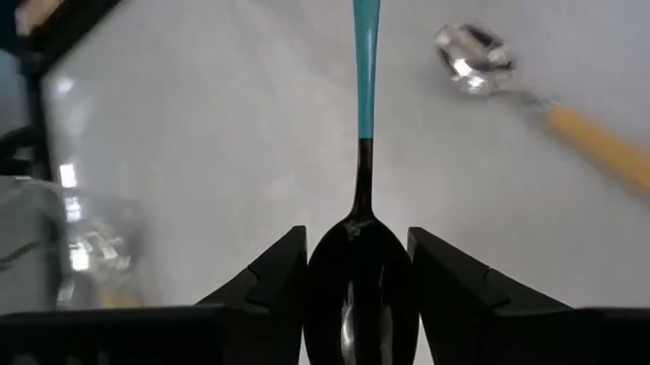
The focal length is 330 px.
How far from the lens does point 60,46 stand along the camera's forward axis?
0.502m

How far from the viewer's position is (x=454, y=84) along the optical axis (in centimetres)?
26.3

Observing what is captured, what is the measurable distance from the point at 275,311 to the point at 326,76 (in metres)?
0.286

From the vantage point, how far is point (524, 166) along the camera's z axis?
23.4cm

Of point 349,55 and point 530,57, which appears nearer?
point 530,57

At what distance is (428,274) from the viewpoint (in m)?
0.084

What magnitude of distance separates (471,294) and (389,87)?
0.816 feet

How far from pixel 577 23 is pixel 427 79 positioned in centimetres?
10.8

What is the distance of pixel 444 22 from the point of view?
0.901ft

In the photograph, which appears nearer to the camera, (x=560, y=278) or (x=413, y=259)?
(x=413, y=259)

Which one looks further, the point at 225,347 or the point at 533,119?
the point at 533,119

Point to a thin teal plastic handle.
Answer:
(365, 70)

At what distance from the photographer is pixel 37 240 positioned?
44.6cm

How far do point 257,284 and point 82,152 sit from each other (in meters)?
0.521

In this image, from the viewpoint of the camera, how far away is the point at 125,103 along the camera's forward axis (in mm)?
439

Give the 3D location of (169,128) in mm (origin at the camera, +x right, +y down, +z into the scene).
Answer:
(-193, -70, 397)

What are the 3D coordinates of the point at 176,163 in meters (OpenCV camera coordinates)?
(-0.178, -0.025, 0.383)

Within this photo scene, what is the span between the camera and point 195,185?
1.199ft
